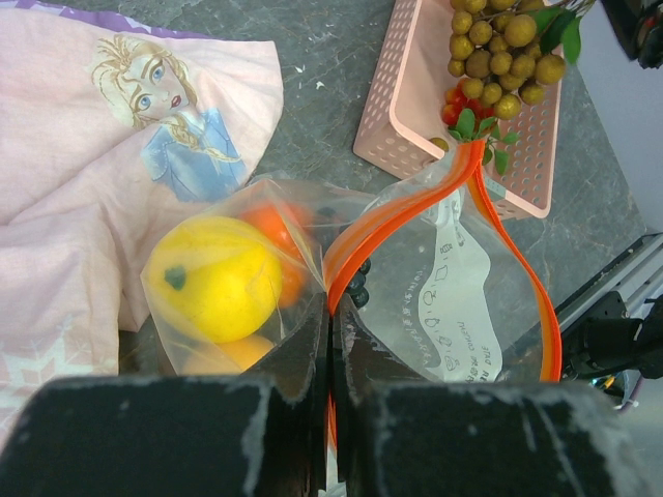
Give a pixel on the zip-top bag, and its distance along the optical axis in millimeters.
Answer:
(455, 280), 209 millimeters

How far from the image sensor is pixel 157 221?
0.303 metres

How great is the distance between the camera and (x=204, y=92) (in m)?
0.311

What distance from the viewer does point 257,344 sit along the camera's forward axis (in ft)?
0.882

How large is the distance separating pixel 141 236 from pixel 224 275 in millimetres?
87

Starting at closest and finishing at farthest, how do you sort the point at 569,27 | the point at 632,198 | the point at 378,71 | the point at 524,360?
the point at 569,27 < the point at 378,71 < the point at 524,360 < the point at 632,198

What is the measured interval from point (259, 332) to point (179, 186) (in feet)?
0.446

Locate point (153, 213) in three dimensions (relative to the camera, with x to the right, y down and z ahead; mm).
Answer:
(-137, -25, 299)

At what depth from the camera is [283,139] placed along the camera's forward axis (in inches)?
15.12

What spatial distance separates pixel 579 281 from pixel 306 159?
0.427 metres

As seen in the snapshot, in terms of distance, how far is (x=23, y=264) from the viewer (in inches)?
8.56

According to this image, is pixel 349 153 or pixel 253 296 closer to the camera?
pixel 253 296

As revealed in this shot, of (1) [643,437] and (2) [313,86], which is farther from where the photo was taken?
(1) [643,437]

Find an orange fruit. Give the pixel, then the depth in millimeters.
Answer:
[277,223], 295 millimeters

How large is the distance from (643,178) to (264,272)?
0.704 m

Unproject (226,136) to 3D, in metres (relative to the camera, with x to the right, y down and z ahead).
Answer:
(-0.093, -0.093, 0.335)

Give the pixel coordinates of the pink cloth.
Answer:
(62,207)

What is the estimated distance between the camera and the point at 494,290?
477 mm

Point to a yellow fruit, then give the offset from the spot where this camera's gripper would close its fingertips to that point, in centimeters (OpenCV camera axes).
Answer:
(212, 278), offset (-7.5, -0.1, 9.9)

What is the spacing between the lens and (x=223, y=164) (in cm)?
34.1

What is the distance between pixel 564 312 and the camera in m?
0.533
